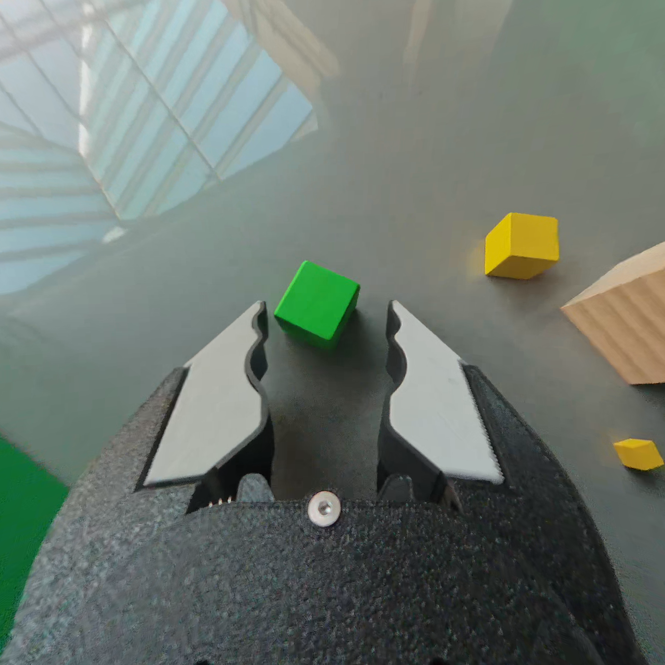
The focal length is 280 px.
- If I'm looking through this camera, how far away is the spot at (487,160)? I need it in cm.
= 18.2
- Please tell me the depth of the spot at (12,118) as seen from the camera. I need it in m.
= 0.186
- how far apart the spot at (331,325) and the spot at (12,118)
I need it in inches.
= 10.3
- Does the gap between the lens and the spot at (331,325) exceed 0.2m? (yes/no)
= No.
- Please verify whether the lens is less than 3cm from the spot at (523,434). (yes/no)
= No.
